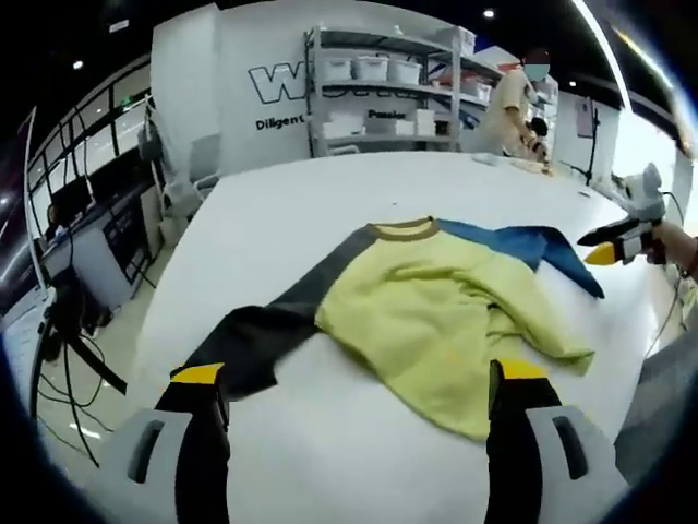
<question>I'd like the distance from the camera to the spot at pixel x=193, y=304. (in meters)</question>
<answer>Judging by eye, the spot at pixel x=193, y=304 is 0.258 metres from the camera.</answer>
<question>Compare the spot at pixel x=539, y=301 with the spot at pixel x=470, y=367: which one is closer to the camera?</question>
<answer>Of the spot at pixel x=470, y=367 and the spot at pixel x=539, y=301, the one nearer the lens is the spot at pixel x=470, y=367.</answer>
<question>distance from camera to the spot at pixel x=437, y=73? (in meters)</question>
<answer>The image puts the spot at pixel x=437, y=73 at a depth of 2.147 metres.</answer>
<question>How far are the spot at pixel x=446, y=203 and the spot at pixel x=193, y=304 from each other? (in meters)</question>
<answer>Taking depth into account, the spot at pixel x=446, y=203 and the spot at pixel x=193, y=304 are 0.531 metres apart.</answer>
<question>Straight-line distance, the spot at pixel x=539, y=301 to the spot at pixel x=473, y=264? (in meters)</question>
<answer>Straight-line distance, the spot at pixel x=539, y=301 to the spot at pixel x=473, y=264: 0.114 metres.</answer>
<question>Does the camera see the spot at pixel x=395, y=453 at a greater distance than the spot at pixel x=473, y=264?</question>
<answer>No.</answer>
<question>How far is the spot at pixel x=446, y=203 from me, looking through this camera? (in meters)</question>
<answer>The spot at pixel x=446, y=203 is at a depth of 0.495 metres.</answer>
